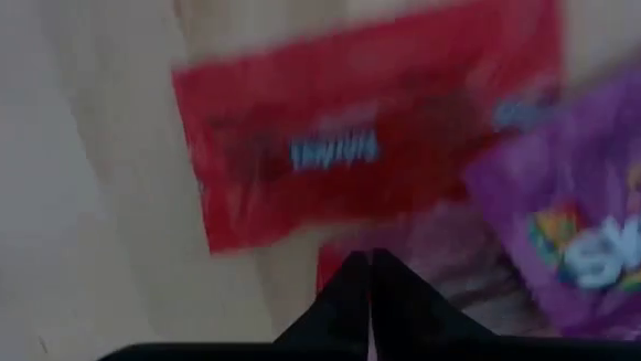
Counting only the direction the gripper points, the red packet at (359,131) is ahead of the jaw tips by 0.5 cm.
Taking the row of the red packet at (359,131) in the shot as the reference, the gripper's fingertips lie below it.
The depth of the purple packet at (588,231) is 9.4 cm.
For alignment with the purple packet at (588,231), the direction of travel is right.
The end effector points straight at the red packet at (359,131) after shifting 0.2 cm left and 3.8 cm up.
